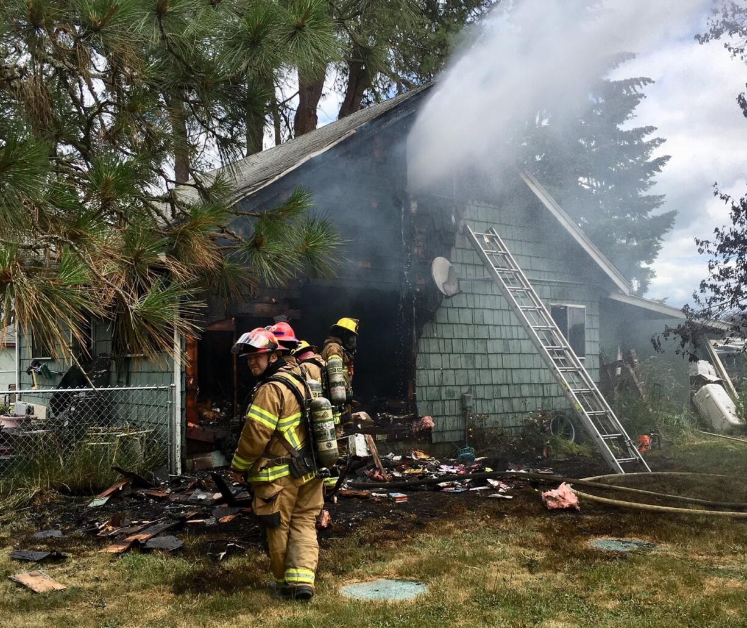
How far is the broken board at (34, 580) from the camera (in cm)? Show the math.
Edges: (10, 577), (66, 588)
Real span ≈ 36.6 cm
Apparent span = √((66 - 10)² + (588 - 577)²) = 57 px
Focal length ≈ 670 px
Distance from the camera = focal length · real span / apparent span = 670 · 36.6 / 57 = 430.2 cm
